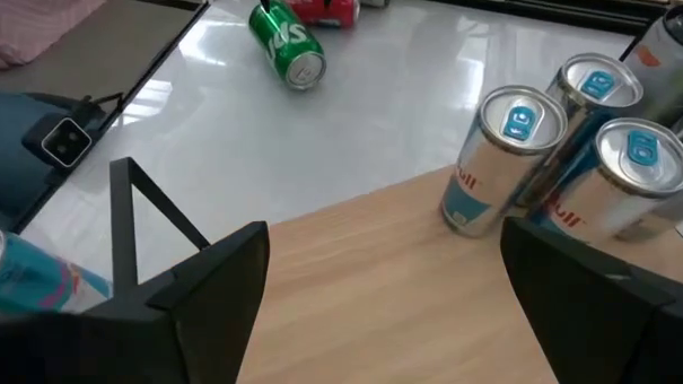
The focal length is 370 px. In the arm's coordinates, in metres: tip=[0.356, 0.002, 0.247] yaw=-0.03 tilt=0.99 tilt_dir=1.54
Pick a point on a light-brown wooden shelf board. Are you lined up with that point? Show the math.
Light-brown wooden shelf board: pixel (362, 282)
Spot straight below the gripper: (362, 365)
Gap right in the picture ~ 0.001 m
Gap up in the picture ~ 0.062 m
Picture right, in the arm's axes = (cos(yaw), sin(yaw)) = (cos(-0.03), sin(-0.03)) = (1.000, -0.030)
Picture up, in the arm's axes = (-sin(yaw), cos(yaw)) = (0.030, 1.000)
Move = gap right * picture right + gap up * picture up = 0.001 * (1.000, -0.030) + 0.062 * (0.030, 1.000) = (0.003, 0.062) m
Target = tip + move = (0.356, 0.002) + (0.003, 0.062) = (0.359, 0.064) m
Distance to move = sqrt(0.003**2 + 0.062**2) = 0.062 m
Lined up (within 0.02 m)? 0.062 >= 0.02, so no
